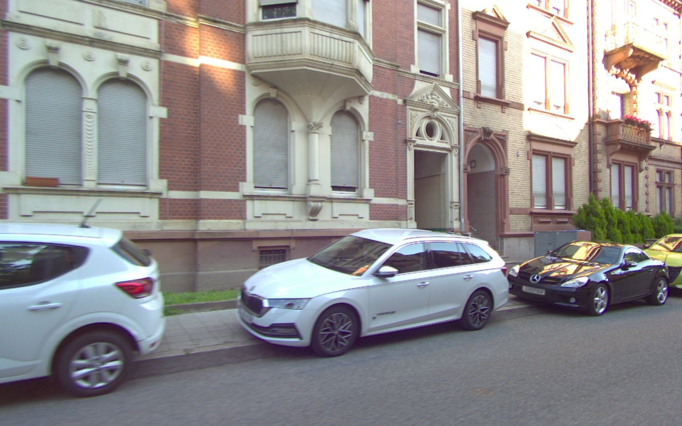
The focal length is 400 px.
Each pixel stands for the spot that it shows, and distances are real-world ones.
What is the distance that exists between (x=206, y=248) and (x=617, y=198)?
18433 millimetres

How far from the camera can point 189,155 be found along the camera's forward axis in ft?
29.9

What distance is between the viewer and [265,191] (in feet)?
31.8

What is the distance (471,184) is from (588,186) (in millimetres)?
5794

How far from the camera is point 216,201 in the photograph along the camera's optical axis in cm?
913

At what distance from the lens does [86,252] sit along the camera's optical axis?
383cm

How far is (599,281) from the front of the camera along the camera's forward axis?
7.66m

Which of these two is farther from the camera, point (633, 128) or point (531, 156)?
point (633, 128)

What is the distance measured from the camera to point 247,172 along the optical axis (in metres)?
9.54

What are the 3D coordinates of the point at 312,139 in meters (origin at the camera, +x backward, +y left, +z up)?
(-10.27, 0.73, 1.80)

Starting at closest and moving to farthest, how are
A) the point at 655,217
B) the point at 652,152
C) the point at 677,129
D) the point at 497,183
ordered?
the point at 497,183 → the point at 655,217 → the point at 652,152 → the point at 677,129

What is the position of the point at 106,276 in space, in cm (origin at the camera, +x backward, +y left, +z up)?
(-383, 224, -58)

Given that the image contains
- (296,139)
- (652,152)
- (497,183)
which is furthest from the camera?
(652,152)

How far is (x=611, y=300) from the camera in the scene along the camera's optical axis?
352 inches

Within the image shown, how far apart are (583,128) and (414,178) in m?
8.43

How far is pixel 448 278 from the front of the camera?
612 cm

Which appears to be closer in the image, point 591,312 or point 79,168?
point 591,312

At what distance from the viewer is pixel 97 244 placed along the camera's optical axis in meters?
3.89

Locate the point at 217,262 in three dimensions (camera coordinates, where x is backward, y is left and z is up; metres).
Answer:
(-9.07, 2.79, -1.07)

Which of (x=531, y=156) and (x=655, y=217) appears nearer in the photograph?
(x=531, y=156)

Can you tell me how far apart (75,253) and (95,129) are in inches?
223

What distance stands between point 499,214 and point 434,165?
303cm

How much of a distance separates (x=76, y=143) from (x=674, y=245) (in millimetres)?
14611
